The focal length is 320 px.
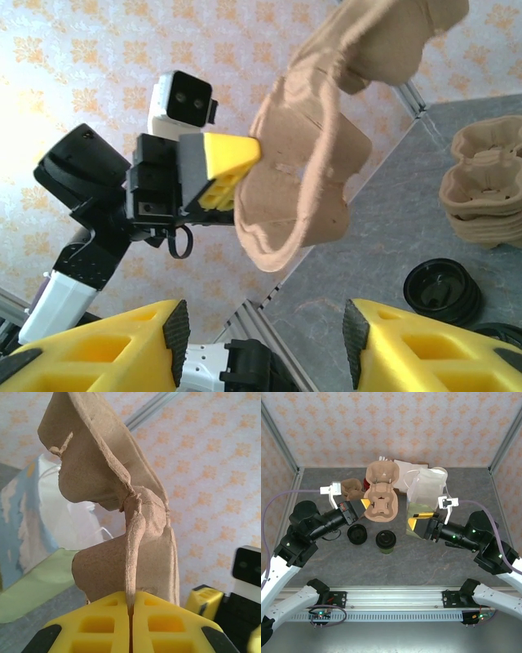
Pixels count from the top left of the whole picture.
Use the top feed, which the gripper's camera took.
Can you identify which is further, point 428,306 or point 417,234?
point 417,234

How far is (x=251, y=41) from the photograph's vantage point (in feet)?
2.425

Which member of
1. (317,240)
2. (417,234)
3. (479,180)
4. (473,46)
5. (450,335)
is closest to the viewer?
(450,335)

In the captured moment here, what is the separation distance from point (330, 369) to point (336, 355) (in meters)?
0.025

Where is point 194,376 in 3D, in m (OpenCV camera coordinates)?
(-0.102, 0.269, 0.464)

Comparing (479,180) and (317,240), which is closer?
(317,240)

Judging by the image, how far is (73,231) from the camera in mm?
670

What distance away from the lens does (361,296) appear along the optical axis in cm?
58.8

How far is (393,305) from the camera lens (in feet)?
1.744

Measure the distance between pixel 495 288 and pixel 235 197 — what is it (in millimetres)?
423

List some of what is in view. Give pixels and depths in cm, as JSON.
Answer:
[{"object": "carrier", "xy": [306, 188], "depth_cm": 14.4}]

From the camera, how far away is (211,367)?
466 millimetres

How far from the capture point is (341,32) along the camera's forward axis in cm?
16.1

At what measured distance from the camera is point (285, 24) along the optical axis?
2.506 ft

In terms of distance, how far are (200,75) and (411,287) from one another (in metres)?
0.592

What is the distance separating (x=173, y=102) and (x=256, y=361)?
0.402 m

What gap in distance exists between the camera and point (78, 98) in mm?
633

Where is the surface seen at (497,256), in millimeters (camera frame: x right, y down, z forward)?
(345, 92, 466)
